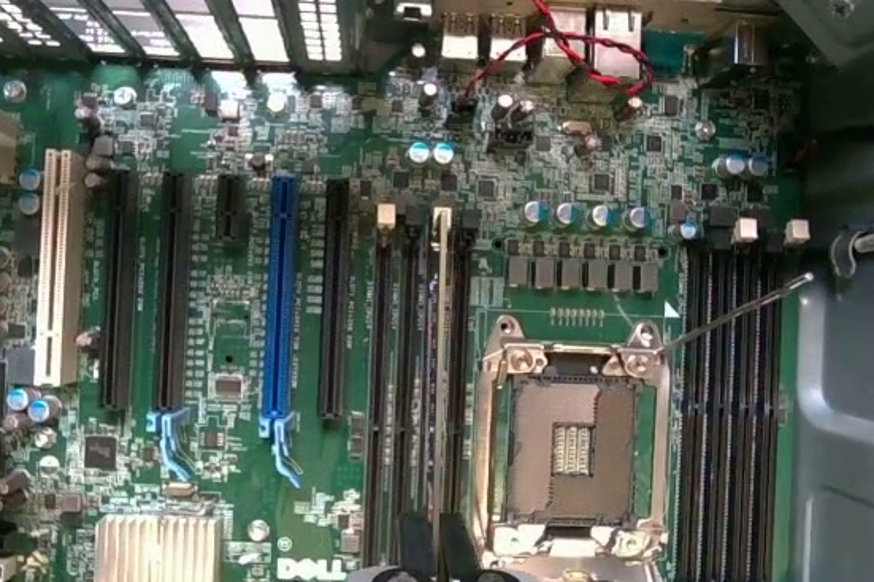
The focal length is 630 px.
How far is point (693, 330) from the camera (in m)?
0.222
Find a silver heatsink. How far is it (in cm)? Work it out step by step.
Pixel: (156, 570)
Endpoints: (95, 573), (220, 577)
Span in the image = √((220 − 95)² + (577 − 573)²) = 125 px
Actual span ≈ 4.6 cm
Depth = focal length × actual span ÷ span in the image = 630 × 4.6 ÷ 125 = 23.2 cm
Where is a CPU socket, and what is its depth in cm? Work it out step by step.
Pixel: (570, 443)
Endpoints: (473, 455), (667, 462)
Span in the image = √((667 − 473)² + (462 − 455)²) = 194 px
Actual span ≈ 7.8 cm
Depth = focal length × actual span ÷ span in the image = 630 × 7.8 ÷ 194 = 25.3 cm
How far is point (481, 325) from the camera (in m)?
0.245
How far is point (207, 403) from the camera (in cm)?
24.1
